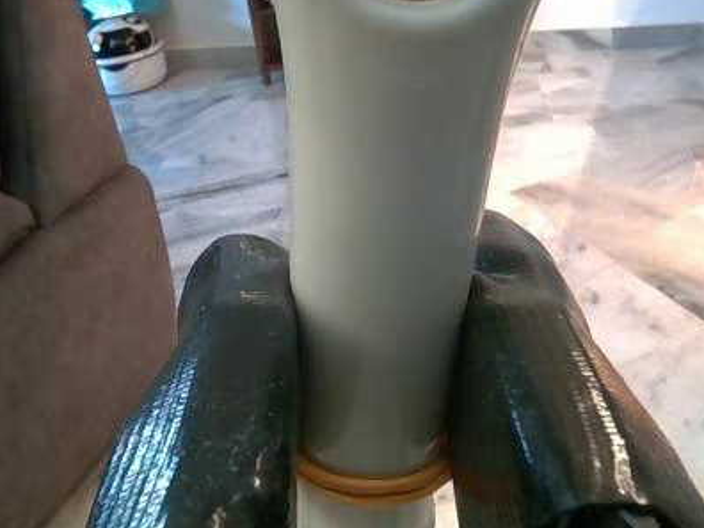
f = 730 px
Query: Does the spot at x=331, y=479 fall at a range of less than 6 in from the camera? True or false?
Result: True.
Query: Between the spot at x=0, y=72 and the spot at x=422, y=84, which is at greater depth?
Result: Between the spot at x=0, y=72 and the spot at x=422, y=84, the one lying at greater depth is the spot at x=0, y=72.
Query: What distance is the spot at x=301, y=459 from the camera at?
Result: From where the picture was taken, the spot at x=301, y=459 is about 3.6 in away.
Query: The spot at x=354, y=260 — depth?
Result: The spot at x=354, y=260 appears at a camera distance of 2.9 in.
Query: Q: distance between the spot at x=0, y=72 and the spot at x=331, y=479?
Result: As the crow flies, the spot at x=0, y=72 to the spot at x=331, y=479 is 35.3 in.
